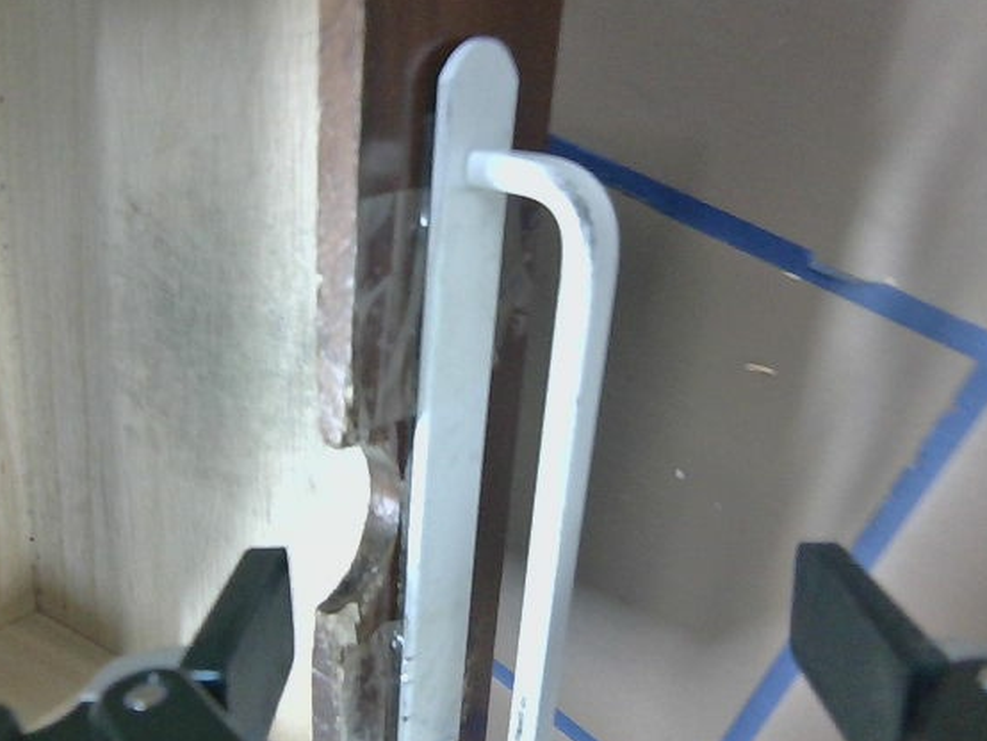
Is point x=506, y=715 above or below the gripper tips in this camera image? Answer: below
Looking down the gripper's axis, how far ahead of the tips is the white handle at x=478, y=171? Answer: 1.6 centimetres
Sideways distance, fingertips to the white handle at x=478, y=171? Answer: left: 1.2 centimetres
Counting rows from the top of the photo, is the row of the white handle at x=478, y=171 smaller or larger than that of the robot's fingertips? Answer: smaller
